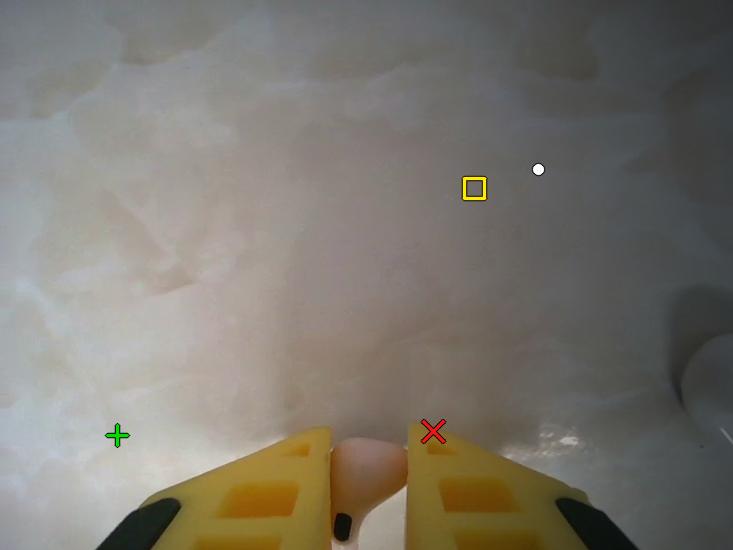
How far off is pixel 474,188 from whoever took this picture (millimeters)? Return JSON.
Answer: {"answer_mm": 84}
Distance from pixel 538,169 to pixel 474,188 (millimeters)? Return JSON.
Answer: {"answer_mm": 12}
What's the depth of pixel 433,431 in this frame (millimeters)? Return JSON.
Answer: {"answer_mm": 87}
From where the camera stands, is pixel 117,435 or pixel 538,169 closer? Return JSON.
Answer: {"answer": "pixel 538,169"}
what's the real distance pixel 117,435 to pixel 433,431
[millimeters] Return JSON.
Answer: {"answer_mm": 74}
